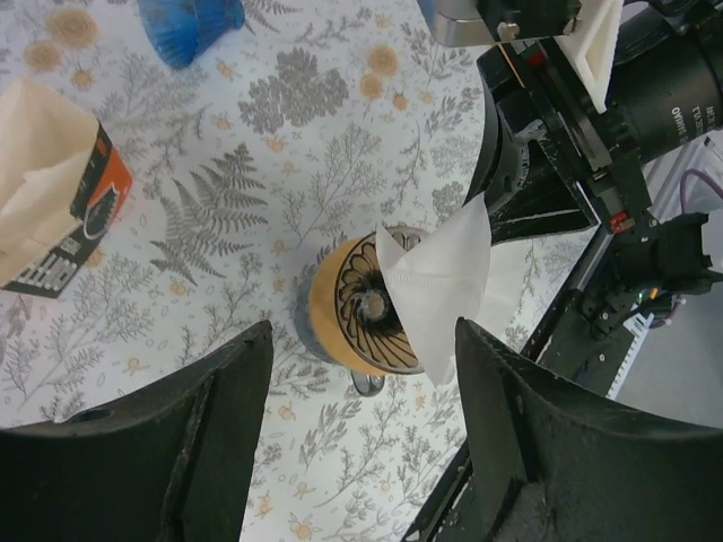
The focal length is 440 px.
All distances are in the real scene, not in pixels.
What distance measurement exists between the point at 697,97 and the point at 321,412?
1.308 ft

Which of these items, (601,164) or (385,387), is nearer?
(601,164)

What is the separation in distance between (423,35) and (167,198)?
37.5cm

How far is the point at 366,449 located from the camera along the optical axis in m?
0.47

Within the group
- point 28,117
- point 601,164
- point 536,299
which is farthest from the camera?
point 536,299

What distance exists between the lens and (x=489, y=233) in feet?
0.75

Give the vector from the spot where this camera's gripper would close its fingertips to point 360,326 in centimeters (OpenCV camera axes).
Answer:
(-0.4, 2.2, 18.9)

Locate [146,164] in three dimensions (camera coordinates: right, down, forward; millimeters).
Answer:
(-219, -106, 434)

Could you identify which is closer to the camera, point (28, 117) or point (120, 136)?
point (28, 117)

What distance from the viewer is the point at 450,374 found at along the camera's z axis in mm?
250

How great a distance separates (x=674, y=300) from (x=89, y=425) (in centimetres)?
75.1

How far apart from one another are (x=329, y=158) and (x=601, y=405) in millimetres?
453

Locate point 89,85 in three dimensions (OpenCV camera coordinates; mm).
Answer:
(-271, -182, 426)

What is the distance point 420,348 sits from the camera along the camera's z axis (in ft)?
0.83

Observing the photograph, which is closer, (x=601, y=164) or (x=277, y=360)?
(x=601, y=164)

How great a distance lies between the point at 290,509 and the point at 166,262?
0.890ft

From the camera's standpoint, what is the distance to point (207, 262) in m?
0.44

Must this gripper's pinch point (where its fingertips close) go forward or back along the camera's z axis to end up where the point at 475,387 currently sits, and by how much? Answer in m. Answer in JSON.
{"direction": "back", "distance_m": 0.029}

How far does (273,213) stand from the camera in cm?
46.9

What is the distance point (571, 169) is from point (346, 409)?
1.157 ft

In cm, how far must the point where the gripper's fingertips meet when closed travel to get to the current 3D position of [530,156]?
10.7

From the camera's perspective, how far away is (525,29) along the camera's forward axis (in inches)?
5.09

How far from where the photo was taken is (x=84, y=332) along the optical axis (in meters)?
0.40

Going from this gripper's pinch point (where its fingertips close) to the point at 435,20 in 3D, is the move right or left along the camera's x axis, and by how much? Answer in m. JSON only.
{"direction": "right", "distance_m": 0.022}

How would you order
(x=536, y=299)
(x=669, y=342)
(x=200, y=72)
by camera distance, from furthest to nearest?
(x=669, y=342) > (x=536, y=299) > (x=200, y=72)

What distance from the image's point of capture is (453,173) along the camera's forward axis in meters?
0.55

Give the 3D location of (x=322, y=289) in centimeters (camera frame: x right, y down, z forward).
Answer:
(-3.8, 1.4, 36.5)
